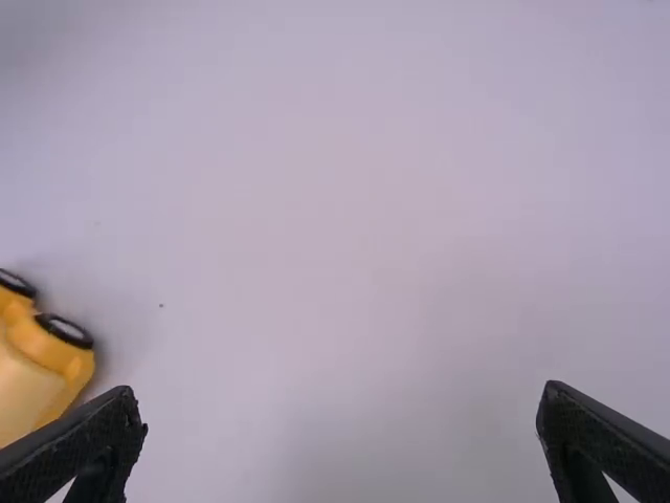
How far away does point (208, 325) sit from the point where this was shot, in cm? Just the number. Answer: 19.7
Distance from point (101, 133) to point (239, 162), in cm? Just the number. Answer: 9.7
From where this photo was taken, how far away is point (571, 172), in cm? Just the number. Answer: 20.3
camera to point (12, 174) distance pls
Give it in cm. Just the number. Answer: 24.9
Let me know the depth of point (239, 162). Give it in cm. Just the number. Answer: 23.1
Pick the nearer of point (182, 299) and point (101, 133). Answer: point (182, 299)
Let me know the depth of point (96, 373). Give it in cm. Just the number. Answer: 19.5
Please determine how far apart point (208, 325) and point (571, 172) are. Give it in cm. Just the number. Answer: 19.3
